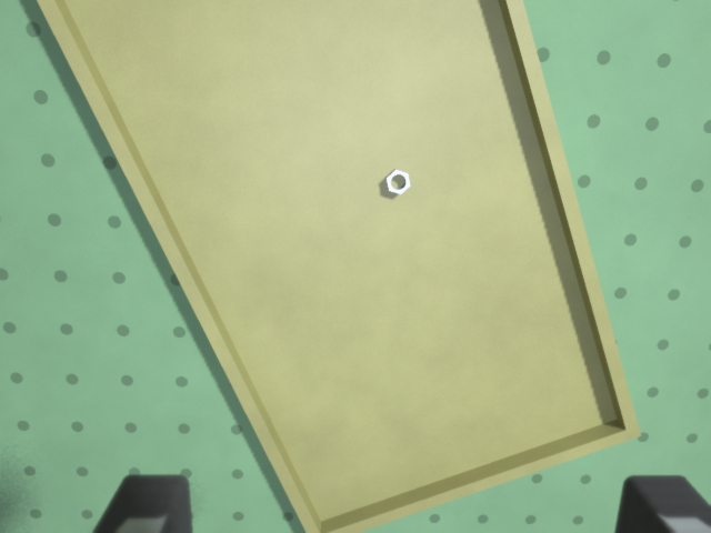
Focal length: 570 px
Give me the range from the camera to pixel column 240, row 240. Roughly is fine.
Roughly 26 cm.
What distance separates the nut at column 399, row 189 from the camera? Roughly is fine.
Roughly 25 cm.
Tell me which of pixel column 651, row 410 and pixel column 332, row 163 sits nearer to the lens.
Pixel column 332, row 163.
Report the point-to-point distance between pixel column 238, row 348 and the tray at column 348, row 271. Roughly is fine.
Roughly 7 cm.
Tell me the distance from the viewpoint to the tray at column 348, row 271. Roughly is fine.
Roughly 27 cm.
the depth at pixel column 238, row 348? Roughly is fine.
Roughly 28 cm.
